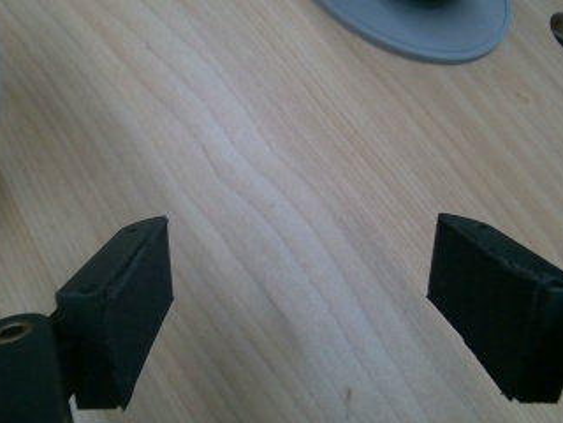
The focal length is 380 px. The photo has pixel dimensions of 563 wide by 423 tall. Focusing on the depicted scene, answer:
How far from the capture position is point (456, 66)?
0.22 metres

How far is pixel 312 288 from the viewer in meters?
0.15

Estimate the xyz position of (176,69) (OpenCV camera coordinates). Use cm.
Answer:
(-4.7, -6.3, 16.9)

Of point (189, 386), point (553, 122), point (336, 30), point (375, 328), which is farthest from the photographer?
point (553, 122)

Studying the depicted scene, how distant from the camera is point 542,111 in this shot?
0.23 m

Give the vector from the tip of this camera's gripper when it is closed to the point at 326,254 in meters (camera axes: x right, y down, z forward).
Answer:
(0.012, 0.011, 0.043)

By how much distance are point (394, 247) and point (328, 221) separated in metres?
0.03

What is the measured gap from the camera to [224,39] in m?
0.18

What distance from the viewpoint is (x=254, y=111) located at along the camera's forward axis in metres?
0.17

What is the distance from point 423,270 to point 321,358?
60mm

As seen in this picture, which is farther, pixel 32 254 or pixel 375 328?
pixel 375 328

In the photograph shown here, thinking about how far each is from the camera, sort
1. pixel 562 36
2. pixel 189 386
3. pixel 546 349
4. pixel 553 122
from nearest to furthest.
pixel 546 349
pixel 189 386
pixel 553 122
pixel 562 36

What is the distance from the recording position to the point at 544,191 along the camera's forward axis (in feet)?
0.67

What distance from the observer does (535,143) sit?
21.8 centimetres

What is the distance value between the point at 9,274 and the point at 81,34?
0.11 meters

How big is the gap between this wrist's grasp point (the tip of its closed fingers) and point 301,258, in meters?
0.04

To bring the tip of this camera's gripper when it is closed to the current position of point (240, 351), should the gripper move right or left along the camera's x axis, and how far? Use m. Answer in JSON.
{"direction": "left", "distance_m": 0.020}

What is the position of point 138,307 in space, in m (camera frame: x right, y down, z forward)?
(-0.028, 0.019, 0.075)

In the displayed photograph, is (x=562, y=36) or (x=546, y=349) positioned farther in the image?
(x=562, y=36)

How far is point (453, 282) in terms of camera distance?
8.9cm

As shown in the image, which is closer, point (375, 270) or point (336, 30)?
point (375, 270)

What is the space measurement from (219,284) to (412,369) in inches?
3.18

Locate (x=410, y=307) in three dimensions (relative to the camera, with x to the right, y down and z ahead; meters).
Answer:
(0.052, 0.039, 0.157)

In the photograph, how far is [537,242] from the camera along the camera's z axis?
0.19 metres

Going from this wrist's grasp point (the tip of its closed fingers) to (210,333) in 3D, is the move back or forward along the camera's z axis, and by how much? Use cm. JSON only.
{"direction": "forward", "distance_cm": 1.9}

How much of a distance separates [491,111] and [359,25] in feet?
0.29
